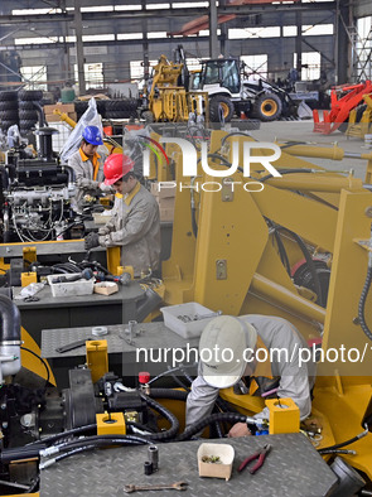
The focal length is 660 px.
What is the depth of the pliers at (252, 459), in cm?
248.4
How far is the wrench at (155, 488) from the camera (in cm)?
234.4
